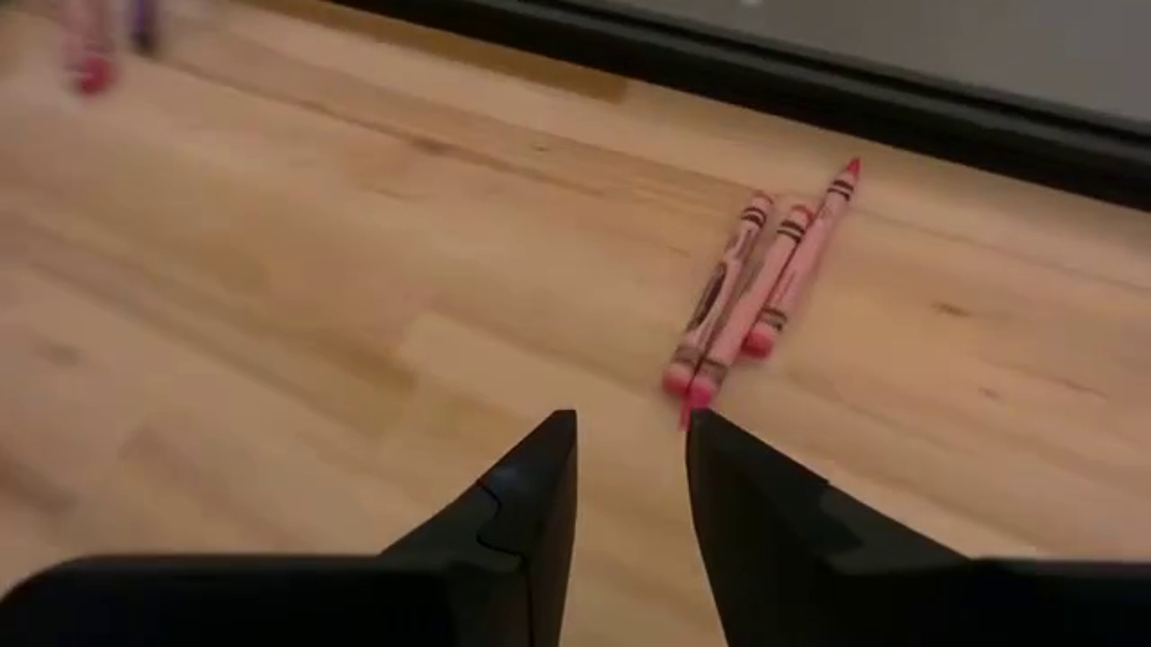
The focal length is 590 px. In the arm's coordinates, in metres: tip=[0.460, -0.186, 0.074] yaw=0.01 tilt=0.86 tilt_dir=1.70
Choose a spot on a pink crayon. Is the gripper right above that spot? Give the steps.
Pink crayon: at (705, 322)
Spot straight below the gripper: (648, 506)
Gap right in the picture ≈ 0.023 m
Gap up in the picture ≈ 0.059 m
Picture right, in the arm's axes = (cos(yaw), sin(yaw)) = (cos(0.01), sin(0.01)) = (1.000, 0.010)
Picture up, in the arm's axes = (-sin(yaw), cos(yaw)) = (-0.010, 1.000)
Move = gap right × picture right + gap up × picture up = 0.023 × (1.000, 0.010) + 0.059 × (-0.010, 1.000) = (0.022, 0.059) m
Goal = tip + move = (0.460, -0.186) + (0.022, 0.059) = (0.482, -0.127) m
Length of the move = √(0.022² + 0.059²) = 0.063 m
Lined up (within 0.02 m)? 0.063 ≥ 0.02, so no
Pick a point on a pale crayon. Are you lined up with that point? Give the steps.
Pale crayon: at (709, 376)
Spot straight below the gripper: (648, 506)
Gap right in the picture ≈ 0.021 m
Gap up in the picture ≈ 0.040 m
Picture right, in the arm's axes = (cos(yaw), sin(yaw)) = (cos(0.01), sin(0.01)) = (1.000, 0.010)
Picture up, in the arm's axes = (-sin(yaw), cos(yaw)) = (-0.010, 1.000)
Move = gap right × picture right + gap up × picture up = 0.021 × (1.000, 0.010) + 0.040 × (-0.010, 1.000) = (0.021, 0.040) m
Goal = tip + move = (0.460, -0.186) + (0.021, 0.040) = (0.481, -0.146) m
Length of the move = √(0.021² + 0.040²) = 0.045 m
Lined up (within 0.02 m)? 0.045 ≥ 0.02, so no
